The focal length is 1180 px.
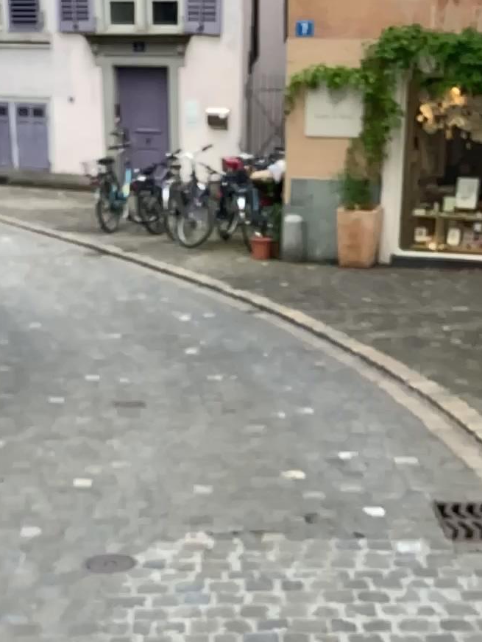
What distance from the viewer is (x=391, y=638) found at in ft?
10.9

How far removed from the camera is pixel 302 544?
13.6ft

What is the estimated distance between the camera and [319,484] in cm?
489

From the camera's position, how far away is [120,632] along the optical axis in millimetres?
3389
